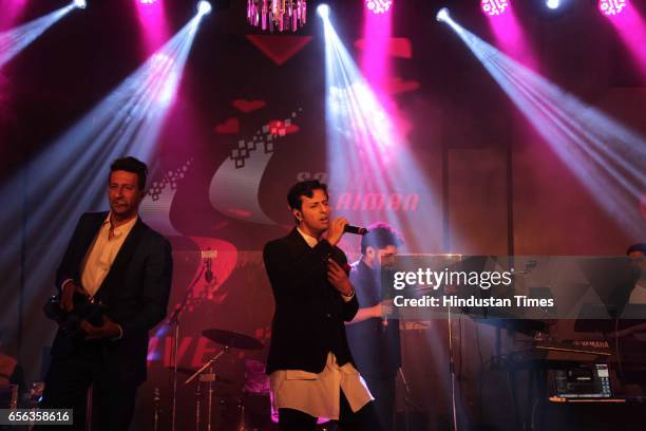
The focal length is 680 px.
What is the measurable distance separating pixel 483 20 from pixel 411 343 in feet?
12.5

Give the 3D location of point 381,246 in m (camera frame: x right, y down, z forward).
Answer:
(0.49, 0.26, 5.69)

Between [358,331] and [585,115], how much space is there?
4254 mm

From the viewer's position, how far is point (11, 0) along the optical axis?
24.0ft

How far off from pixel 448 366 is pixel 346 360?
4.47 metres

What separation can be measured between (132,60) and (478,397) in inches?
210

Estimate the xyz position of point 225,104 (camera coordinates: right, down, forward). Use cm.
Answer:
(-111, -126, 771)

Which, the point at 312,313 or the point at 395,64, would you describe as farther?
the point at 395,64

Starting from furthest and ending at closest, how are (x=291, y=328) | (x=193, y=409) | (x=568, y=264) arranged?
(x=193, y=409)
(x=568, y=264)
(x=291, y=328)

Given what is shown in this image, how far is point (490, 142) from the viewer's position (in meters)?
7.80

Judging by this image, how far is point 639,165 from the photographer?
7840mm

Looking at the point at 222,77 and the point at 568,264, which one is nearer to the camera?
the point at 568,264

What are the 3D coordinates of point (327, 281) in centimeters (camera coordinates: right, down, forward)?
(2, 32, 325)

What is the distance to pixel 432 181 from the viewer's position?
25.4 feet

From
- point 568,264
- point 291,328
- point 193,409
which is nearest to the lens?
point 291,328

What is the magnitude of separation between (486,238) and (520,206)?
55 cm

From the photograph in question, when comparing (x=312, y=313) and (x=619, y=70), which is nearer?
(x=312, y=313)

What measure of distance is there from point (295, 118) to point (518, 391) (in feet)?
12.6

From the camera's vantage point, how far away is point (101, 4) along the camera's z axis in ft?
25.3

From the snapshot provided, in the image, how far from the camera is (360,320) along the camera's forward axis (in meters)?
5.32

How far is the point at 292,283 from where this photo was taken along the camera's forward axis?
315 centimetres

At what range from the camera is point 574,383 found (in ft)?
15.7

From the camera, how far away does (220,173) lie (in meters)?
7.62
